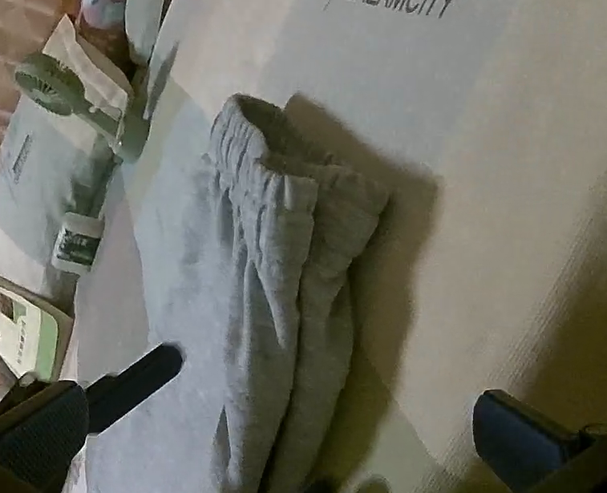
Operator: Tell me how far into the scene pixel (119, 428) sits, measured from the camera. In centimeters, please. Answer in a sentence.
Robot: The estimated depth of pixel (119, 428) from the camera is 48 cm.
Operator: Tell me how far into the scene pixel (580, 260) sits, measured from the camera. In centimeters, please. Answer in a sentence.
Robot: The estimated depth of pixel (580, 260) from the camera is 15 cm.
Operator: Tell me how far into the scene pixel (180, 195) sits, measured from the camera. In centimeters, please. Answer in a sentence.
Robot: The estimated depth of pixel (180, 195) from the camera is 54 cm.
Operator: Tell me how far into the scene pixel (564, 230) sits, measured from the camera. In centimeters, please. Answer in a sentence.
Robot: The estimated depth of pixel (564, 230) from the camera is 16 cm.
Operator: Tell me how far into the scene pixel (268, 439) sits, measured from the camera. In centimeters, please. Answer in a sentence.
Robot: The estimated depth of pixel (268, 439) from the camera is 21 cm.
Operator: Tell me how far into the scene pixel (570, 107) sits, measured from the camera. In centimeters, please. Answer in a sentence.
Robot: The estimated depth of pixel (570, 107) from the camera is 16 cm.
